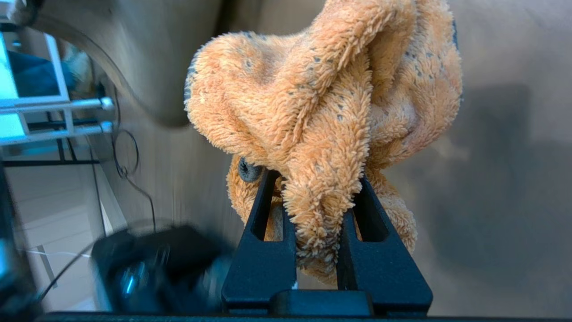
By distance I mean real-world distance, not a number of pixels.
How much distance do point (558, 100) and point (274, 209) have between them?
0.649ft

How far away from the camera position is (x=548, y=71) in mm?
178

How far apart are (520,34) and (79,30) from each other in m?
0.547

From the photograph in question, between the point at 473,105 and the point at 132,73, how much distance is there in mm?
462

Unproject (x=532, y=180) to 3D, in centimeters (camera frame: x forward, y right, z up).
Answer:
(19.6, 16.9, -1.2)

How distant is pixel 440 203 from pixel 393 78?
0.642 ft

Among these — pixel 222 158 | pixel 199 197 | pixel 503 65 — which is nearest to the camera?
pixel 503 65

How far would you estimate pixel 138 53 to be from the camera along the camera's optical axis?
41.4 cm

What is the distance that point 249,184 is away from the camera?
0.112 metres

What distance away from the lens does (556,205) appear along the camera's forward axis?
0.620 feet

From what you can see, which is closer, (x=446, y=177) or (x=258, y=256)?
(x=258, y=256)

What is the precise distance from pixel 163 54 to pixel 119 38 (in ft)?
0.303

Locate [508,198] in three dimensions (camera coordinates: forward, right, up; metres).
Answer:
(0.209, 0.162, -0.027)

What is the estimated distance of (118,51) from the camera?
17.45 inches

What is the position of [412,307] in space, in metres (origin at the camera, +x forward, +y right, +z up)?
(0.065, 0.028, -0.033)

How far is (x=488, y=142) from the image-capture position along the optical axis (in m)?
0.211

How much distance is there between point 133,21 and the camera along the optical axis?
0.381 meters

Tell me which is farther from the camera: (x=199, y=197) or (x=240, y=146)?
(x=199, y=197)

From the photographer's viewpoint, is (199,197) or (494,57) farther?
(199,197)

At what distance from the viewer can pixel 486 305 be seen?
0.773 feet

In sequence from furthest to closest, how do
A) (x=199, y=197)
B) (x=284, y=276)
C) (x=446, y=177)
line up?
(x=199, y=197) → (x=446, y=177) → (x=284, y=276)

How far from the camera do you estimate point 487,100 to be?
8.12 inches

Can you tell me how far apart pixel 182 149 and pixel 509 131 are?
0.666 m
